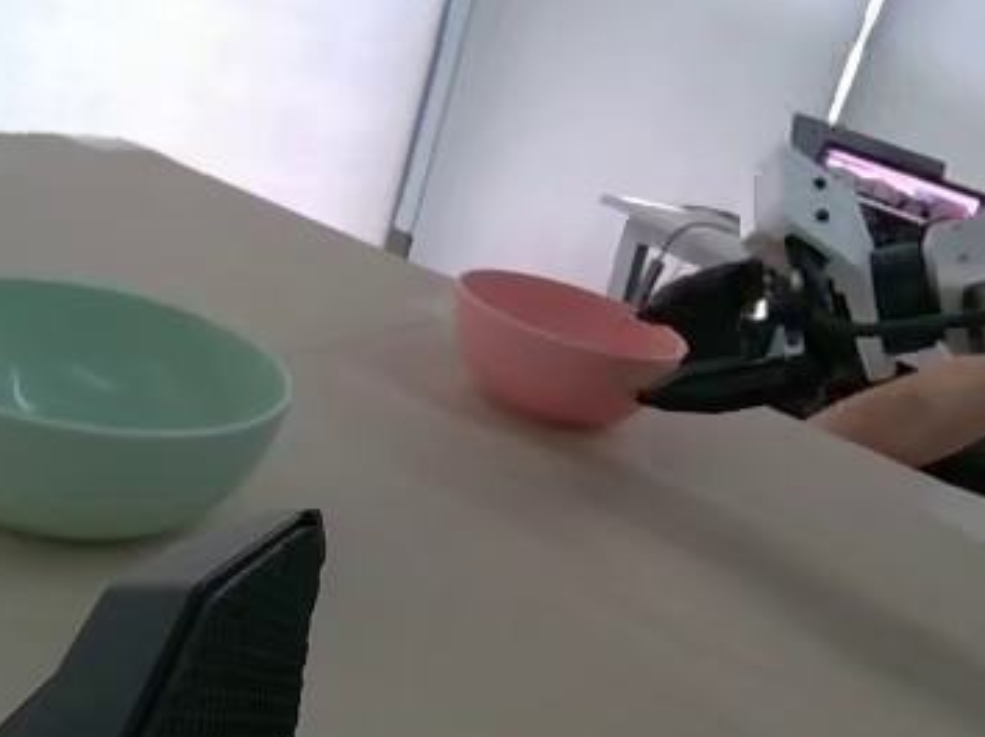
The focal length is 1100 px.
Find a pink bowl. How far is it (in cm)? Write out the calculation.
Position in the image: (555, 349)
Endpoints: (457, 321), (647, 385)
Apparent span = √((647 − 457)² + (385 − 321)²) = 200 px
Physical span ≈ 10.7 cm
Depth = focal length × physical span / apparent span = 1100 × 10.7 / 200 = 58.9 cm
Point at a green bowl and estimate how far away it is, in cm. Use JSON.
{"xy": [76, 401], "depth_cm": 42.9}
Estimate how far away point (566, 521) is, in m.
0.488
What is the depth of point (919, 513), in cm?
65.8
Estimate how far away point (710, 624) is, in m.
0.435
